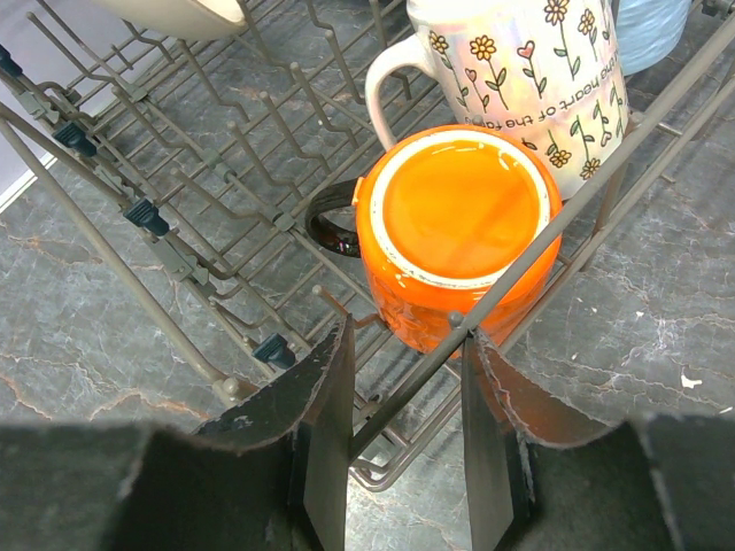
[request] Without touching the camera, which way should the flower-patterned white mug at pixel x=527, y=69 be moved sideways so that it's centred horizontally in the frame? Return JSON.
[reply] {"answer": "left"}
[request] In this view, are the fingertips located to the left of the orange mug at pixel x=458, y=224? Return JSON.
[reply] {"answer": true}
